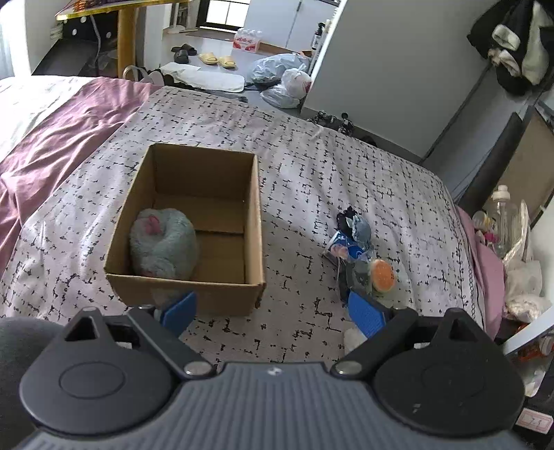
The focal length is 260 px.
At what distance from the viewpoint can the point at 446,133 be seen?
1.320m

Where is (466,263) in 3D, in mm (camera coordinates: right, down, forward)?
(430, 72, 455)

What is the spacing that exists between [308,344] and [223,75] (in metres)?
1.844

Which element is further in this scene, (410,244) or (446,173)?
(446,173)

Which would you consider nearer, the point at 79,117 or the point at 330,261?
the point at 330,261

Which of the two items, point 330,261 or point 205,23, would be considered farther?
point 205,23

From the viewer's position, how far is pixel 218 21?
231.2 centimetres

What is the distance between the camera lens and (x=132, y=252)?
0.248m

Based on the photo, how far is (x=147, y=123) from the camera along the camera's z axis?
0.490m

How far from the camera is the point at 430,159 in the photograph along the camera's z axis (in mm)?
1472

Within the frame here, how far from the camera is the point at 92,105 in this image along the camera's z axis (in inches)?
18.99

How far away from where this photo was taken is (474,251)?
50.5cm

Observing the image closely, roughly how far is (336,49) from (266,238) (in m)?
1.320

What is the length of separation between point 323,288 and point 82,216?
14.92 inches

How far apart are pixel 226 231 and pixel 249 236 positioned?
0.062m

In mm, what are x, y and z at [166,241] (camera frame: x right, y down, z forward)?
(-116, 10, 260)

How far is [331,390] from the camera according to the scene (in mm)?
51

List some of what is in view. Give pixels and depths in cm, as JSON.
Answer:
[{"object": "open cardboard box", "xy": [258, 222], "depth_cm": 27.6}, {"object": "patterned bed cover", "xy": [312, 166], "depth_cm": 51.7}, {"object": "purple blanket", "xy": [62, 138], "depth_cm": 40.3}, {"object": "orange burger plush", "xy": [383, 273], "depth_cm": 36.9}, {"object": "blue packet", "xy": [346, 248], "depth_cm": 38.5}, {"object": "grey-blue soft toy", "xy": [360, 227], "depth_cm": 40.3}]
